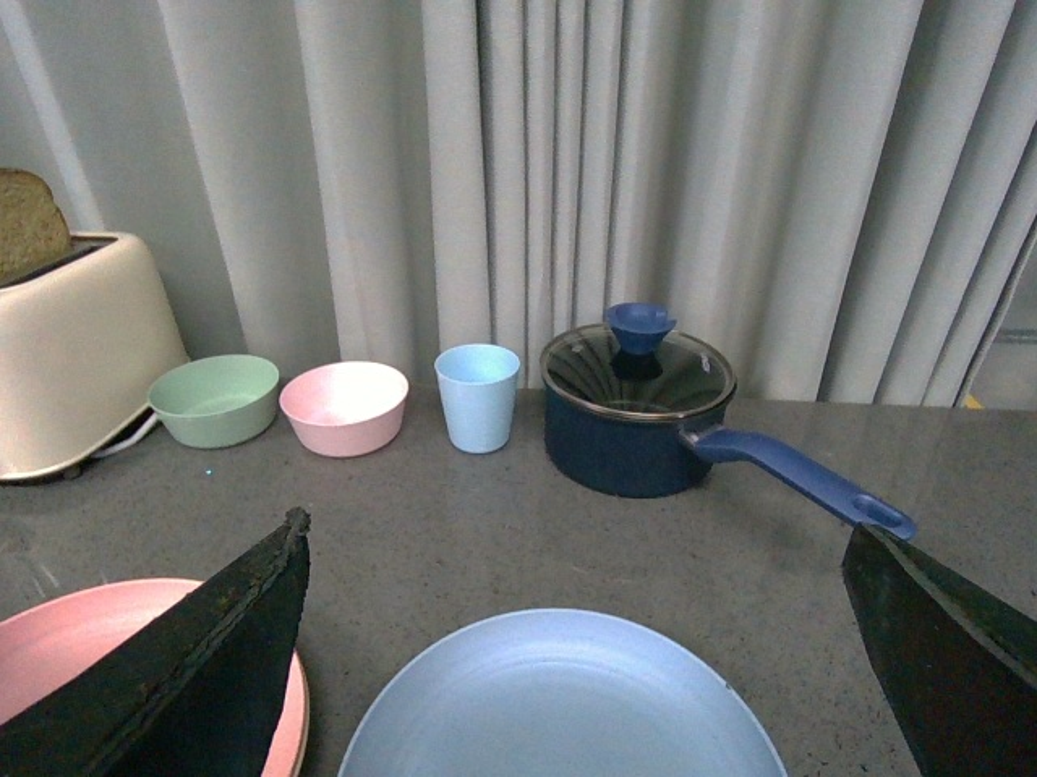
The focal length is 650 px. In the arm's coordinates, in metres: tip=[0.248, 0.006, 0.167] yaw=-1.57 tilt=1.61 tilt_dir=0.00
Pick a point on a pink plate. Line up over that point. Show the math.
Pink plate: at (52, 640)
Spot straight below the gripper: below the picture
Error right in the picture ≈ -0.293 m
Error up in the picture ≈ 0.191 m
Picture right, in the arm's axes = (cos(yaw), sin(yaw)) = (cos(-1.57), sin(-1.57)) = (0.001, -1.000)
Picture up, in the arm's axes = (-sin(yaw), cos(yaw)) = (1.000, 0.001)
Move = error right × picture right + error up × picture up = -0.293 × (0.001, -1.000) + 0.191 × (1.000, 0.001) = (0.191, 0.293) m
Target = tip + move = (0.248, 0.006) + (0.191, 0.293) = (0.439, 0.299) m
Distance to move = √(0.191² + 0.293²) = 0.350 m
Lined up before moving (within 0.02 m)? 0.350 ≥ 0.02, so no
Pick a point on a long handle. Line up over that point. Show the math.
Long handle: at (718, 444)
Spot straight below the gripper: below the picture
Error right in the picture ≈ 0.130 m
Error up in the picture ≈ 0.318 m
Picture right, in the arm's axes = (cos(yaw), sin(yaw)) = (cos(-1.57), sin(-1.57)) = (0.001, -1.000)
Picture up, in the arm's axes = (-sin(yaw), cos(yaw)) = (1.000, 0.001)
Move = error right × picture right + error up × picture up = 0.130 × (0.001, -1.000) + 0.318 × (1.000, 0.001) = (0.318, -0.130) m
Target = tip + move = (0.248, 0.006) + (0.318, -0.130) = (0.566, -0.124) m
Distance to move = √(0.318² + (-0.130)²) = 0.344 m
Lined up before moving (within 0.02 m)? 0.344 ≥ 0.02, so no
